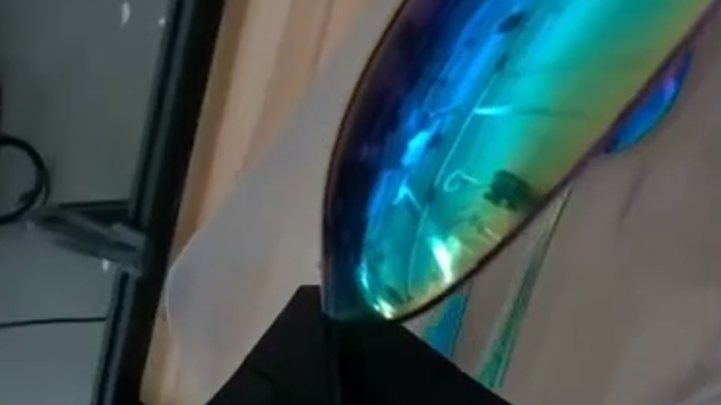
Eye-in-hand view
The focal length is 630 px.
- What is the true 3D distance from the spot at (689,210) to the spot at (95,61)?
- 171.9 cm
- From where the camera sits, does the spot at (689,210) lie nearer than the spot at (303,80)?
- yes
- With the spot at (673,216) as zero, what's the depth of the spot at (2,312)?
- 185.1 cm
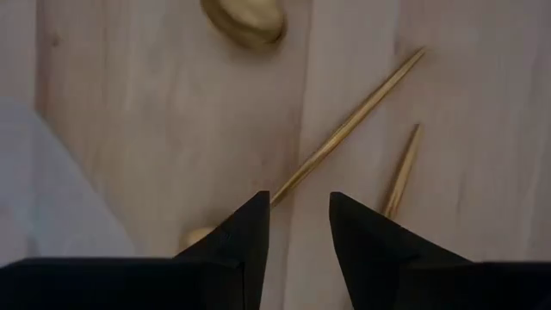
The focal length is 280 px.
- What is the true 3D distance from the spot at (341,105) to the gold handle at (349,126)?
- 1.2 cm
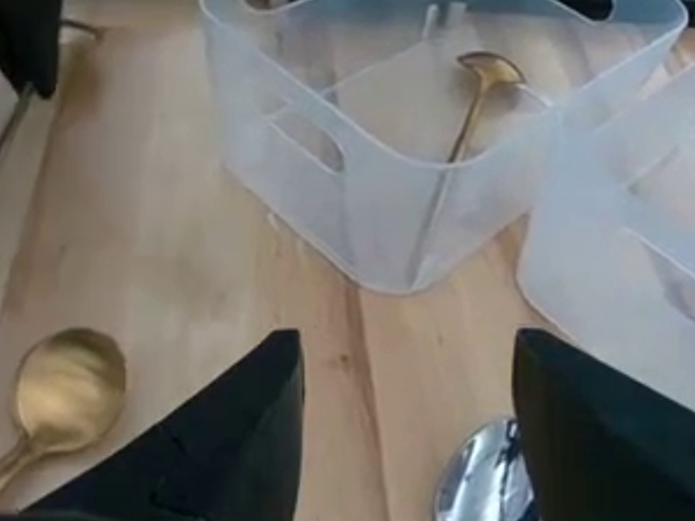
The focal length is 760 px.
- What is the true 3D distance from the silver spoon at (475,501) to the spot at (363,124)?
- 19.9 cm
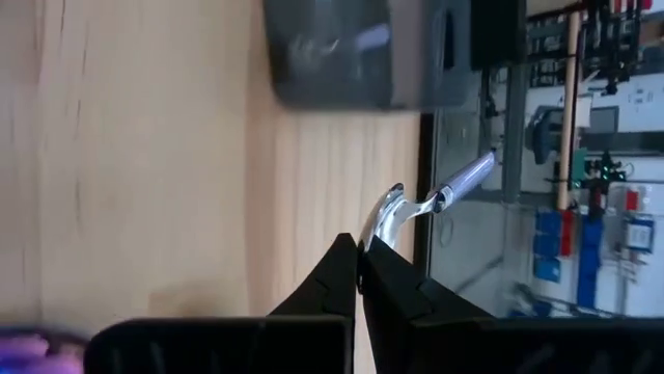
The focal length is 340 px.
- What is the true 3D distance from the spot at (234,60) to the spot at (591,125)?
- 370.3 cm
